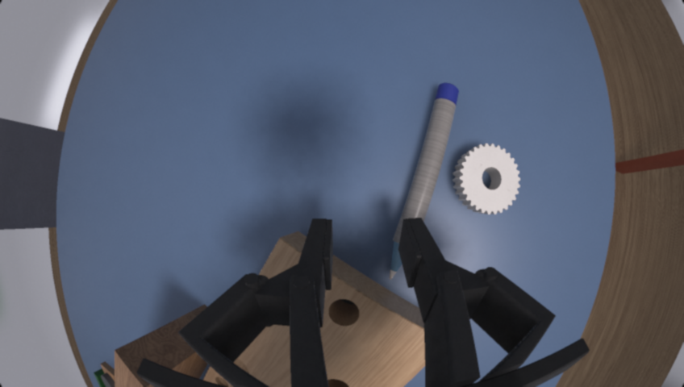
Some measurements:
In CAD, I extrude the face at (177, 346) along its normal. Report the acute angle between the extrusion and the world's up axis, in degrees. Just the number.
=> 90
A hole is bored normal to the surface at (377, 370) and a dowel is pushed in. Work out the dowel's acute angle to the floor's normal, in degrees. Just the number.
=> 0
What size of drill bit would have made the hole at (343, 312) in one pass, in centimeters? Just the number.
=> 1.6
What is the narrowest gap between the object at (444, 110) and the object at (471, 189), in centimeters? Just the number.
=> 1.0
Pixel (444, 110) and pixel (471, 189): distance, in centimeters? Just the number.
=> 4.7
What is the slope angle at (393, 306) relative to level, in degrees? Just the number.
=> 89
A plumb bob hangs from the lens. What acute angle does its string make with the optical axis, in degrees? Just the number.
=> 9
